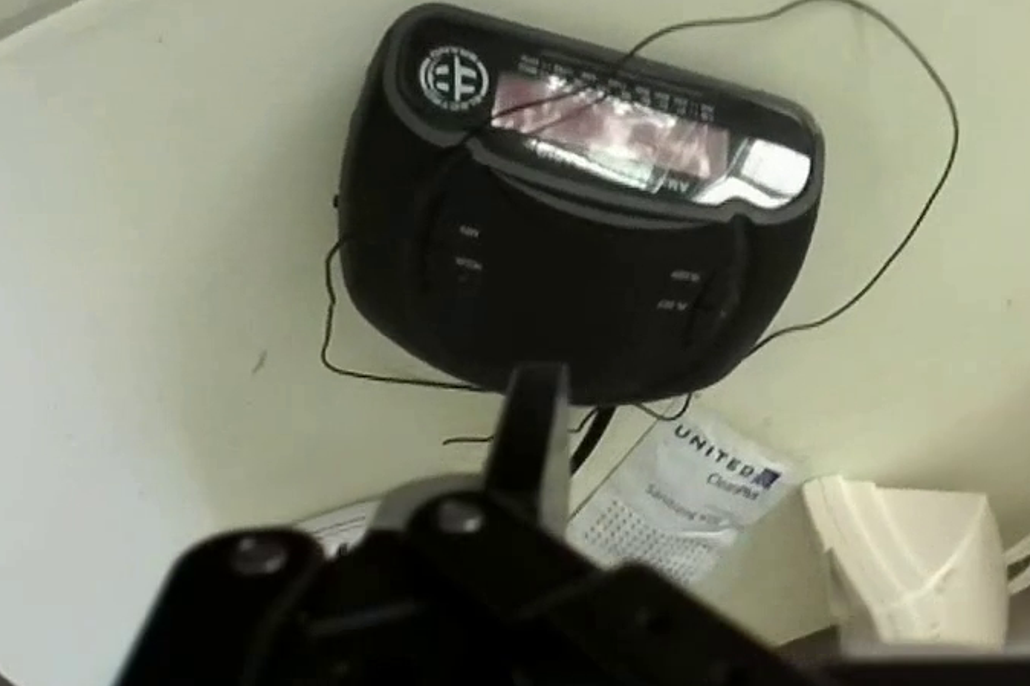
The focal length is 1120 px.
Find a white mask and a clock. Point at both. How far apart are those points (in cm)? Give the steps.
White mask: pixel (917, 556), depth ≈ 40.6 cm
Clock: pixel (583, 213), depth ≈ 30.8 cm
Offset across the image ≈ 16.6 cm
Depth offset = 40.6 - 30.8 = 9.8 cm
Total distance = √(offset across the image² + depth offset²) = √(16.6² + 9.8²) = 19.3 cm
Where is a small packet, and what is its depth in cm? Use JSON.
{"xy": [689, 488], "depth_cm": 42.9}
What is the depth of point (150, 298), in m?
0.361
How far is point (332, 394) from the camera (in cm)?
39.0
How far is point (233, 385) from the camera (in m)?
0.383
